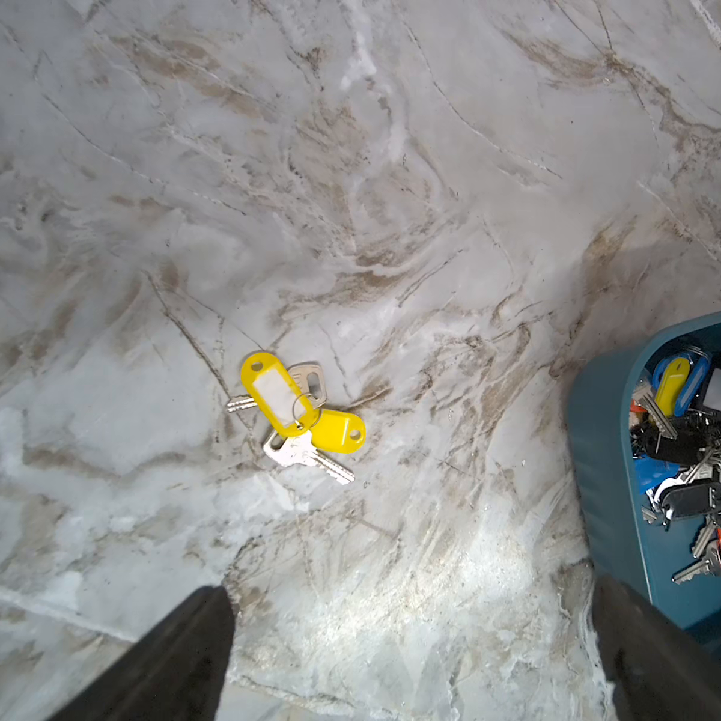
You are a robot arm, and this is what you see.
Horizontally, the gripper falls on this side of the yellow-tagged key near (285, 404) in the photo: right
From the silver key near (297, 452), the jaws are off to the right as seen in the photo.
